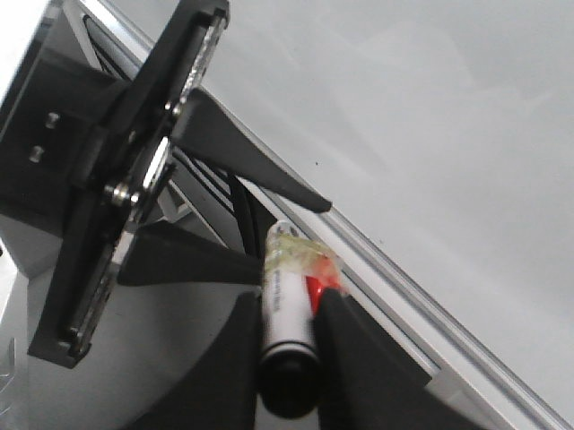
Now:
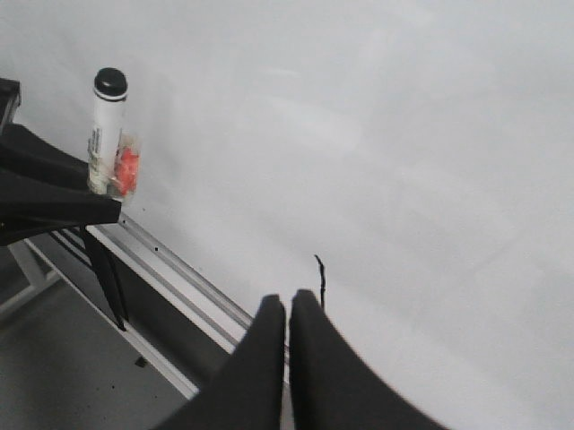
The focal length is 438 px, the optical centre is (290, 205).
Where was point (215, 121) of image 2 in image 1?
[489, 51]
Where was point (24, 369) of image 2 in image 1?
[158, 295]
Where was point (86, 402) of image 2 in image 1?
[209, 334]
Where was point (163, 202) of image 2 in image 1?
[351, 160]
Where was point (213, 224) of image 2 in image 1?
[425, 195]
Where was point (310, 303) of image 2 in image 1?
on the gripper
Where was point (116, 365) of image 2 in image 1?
hidden
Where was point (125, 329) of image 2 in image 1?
hidden
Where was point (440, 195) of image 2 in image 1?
out of view
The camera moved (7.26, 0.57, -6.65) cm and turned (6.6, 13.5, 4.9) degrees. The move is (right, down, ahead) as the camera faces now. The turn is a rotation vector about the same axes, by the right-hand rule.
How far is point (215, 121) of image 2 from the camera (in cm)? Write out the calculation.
Same point in image 1: (489, 51)
Lens distortion: small
Without the rotation = (489, 51) rotated by (-6.6, -13.5, -4.9) degrees = (360, 104)
Parallax in x = 360 - 215 = 145 px
Pixels from centre = 360 - 290 = 70 px
Depth = (focal length × move right - pixels from centre × move ahead) / parallax = (438 × 7.26 - 70 × (-6.65)) / 145 = (3179.88 - (-465.5)) / 145 = 3645.38 / 145 = 25.1 cm
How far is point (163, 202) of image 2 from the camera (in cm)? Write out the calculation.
Same point in image 1: (351, 160)
Lens distortion: small
Without the rotation = (351, 160) rotated by (-6.6, -13.5, -4.9) degrees = (245, 210)
Parallax in x = 245 - 163 = 82 px
Pixels from centre = 245 - 290 = -45 px
Depth = (focal length × move right - pixels from centre × move ahead) / parallax = (438 × 7.26 - (-45) × (-6.65)) / 82 = (3179.88 - 299.25) / 82 = 2880.63 / 82 = 35.1 cm
